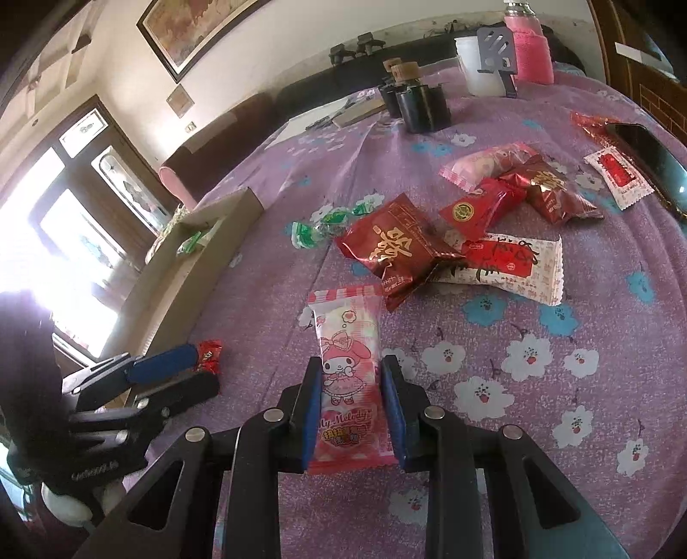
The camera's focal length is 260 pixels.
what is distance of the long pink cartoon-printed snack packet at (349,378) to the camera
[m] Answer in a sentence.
The depth of the long pink cartoon-printed snack packet at (349,378) is 0.112 m.
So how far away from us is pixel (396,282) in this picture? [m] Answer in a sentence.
Pixel (396,282) sits 0.141 m from the camera.
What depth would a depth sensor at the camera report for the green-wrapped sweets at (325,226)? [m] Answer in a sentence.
The estimated depth of the green-wrapped sweets at (325,226) from the camera is 0.197 m.
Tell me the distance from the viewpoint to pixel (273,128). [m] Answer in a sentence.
The estimated depth of pixel (273,128) from the camera is 1.519 m.
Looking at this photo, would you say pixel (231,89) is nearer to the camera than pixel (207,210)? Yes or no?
no
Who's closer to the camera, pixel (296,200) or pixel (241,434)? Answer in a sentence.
Checking pixel (296,200) against pixel (241,434), the one with less depth is pixel (241,434).
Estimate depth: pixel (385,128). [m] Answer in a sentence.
Pixel (385,128) appears at a camera distance of 0.313 m.
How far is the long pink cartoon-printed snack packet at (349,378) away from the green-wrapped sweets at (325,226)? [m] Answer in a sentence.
The green-wrapped sweets at (325,226) lies at a distance from the long pink cartoon-printed snack packet at (349,378) of about 0.125 m.
